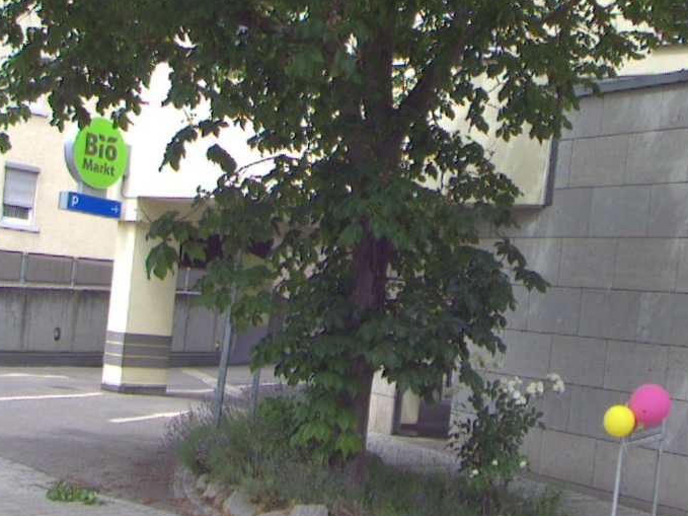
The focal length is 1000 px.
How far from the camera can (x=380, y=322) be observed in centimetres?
707

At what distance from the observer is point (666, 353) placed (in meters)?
9.83

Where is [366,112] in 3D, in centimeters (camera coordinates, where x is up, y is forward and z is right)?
(102, 747, 16)

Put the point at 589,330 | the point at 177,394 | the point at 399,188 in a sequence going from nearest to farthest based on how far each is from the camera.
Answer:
1. the point at 399,188
2. the point at 589,330
3. the point at 177,394

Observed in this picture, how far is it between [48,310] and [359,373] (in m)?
12.2

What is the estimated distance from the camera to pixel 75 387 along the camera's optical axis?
1550 cm

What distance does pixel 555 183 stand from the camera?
11.2 metres

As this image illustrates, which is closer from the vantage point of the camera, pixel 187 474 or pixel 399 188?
pixel 399 188

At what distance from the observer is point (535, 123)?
22.1 ft

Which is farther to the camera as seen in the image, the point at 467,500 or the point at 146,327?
the point at 146,327

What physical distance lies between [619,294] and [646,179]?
3.73 ft

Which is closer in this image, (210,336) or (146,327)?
(146,327)

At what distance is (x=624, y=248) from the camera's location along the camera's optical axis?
34.1 ft

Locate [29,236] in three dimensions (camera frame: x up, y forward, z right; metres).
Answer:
(0.53, 27.84, -8.76)

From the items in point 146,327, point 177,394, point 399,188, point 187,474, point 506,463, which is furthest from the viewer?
point 177,394

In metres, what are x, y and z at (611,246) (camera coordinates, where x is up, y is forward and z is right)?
(0.09, 10.50, 2.79)

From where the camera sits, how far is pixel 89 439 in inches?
411

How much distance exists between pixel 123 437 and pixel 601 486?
202 inches

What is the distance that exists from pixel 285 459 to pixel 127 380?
755 centimetres

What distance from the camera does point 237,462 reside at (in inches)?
295

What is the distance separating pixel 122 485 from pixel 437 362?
10.7 ft

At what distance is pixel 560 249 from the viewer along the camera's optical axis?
1106 centimetres

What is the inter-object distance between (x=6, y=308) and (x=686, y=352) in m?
12.0
